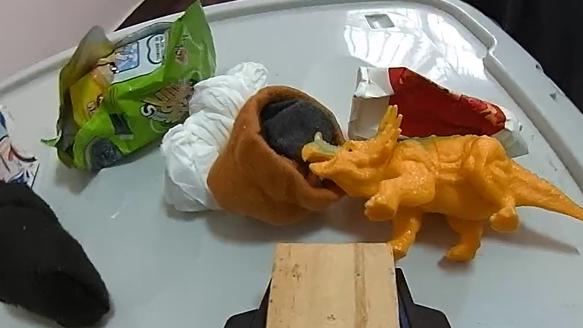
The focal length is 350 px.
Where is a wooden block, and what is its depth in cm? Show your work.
Location: (332, 309)
Opposite edges: (267, 314), (397, 313)
Size in the image = sqrt((397 - 267)**2 + (314 - 313)**2) = 130 px
True size ~ 3.4 cm
Depth = focal length * true size / size in the image = 350 * 3.4 / 130 = 9.2 cm
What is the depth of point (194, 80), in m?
0.172
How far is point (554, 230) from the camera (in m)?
0.140
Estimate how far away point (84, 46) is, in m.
0.132
